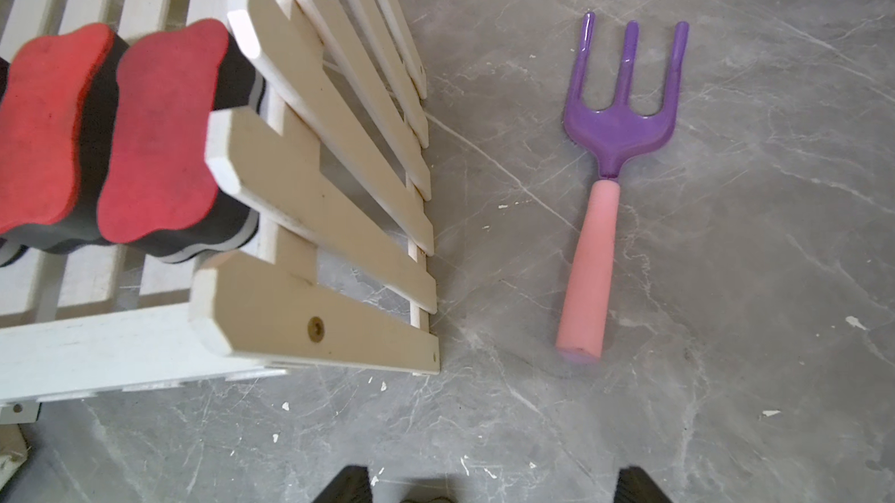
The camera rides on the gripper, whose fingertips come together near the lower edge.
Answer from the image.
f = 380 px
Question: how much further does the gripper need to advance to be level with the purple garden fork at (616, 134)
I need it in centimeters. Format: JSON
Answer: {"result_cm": 19.9}

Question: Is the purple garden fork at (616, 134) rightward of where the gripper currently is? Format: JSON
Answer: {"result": true}

